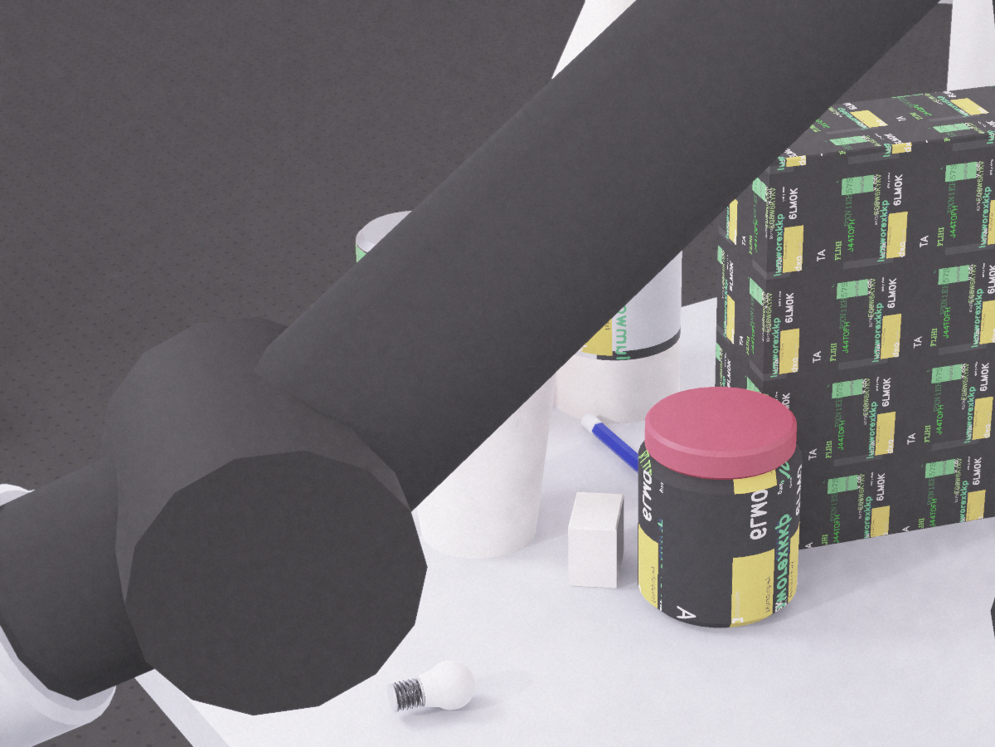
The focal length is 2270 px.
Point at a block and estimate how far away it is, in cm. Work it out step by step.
Location: (596, 539)
Edge pixels: (594, 587), (597, 493)
Size in the image = sqrt((597 - 594)^2 + (587 - 493)^2) = 94 px
Actual size ≈ 4.9 cm
Distance = focal length * actual size / size in the image = 2270 * 4.9 / 94 = 118.3 cm
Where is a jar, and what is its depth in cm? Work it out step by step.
Location: (719, 506)
Edge pixels: (719, 387), (719, 627)
Size in the image = 627 - 387 = 240 px
Actual size ≈ 11.7 cm
Distance = focal length * actual size / size in the image = 2270 * 11.7 / 240 = 110.7 cm
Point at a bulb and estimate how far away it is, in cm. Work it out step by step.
Location: (434, 688)
Edge pixels: (387, 688), (475, 683)
Size in the image = sqrt((475 - 387)^2 + (688 - 683)^2) = 88 px
Actual size ≈ 4.1 cm
Distance = focal length * actual size / size in the image = 2270 * 4.1 / 88 = 105.8 cm
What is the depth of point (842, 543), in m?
1.173
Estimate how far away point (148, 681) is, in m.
1.107
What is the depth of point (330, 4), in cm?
457.8
